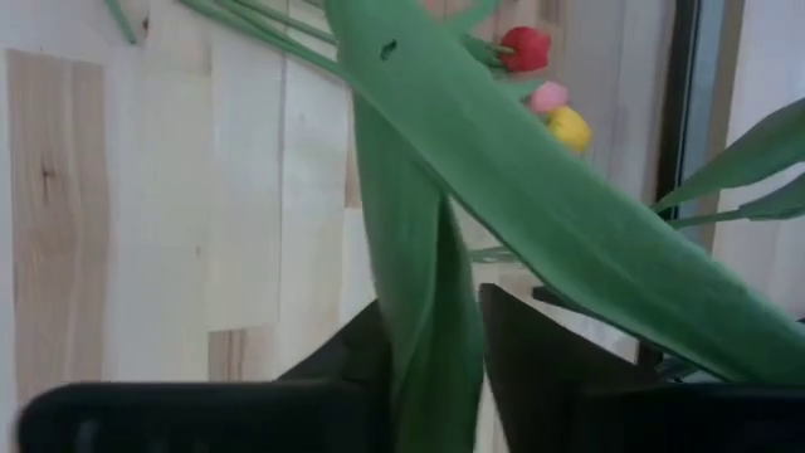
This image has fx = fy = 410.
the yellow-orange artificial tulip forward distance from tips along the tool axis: 237 mm.
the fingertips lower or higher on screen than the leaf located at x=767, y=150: Lower.
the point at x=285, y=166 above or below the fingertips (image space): Above.
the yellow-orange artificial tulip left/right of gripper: Right.
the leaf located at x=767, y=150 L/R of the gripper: Right.
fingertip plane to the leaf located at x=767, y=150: 46 mm.
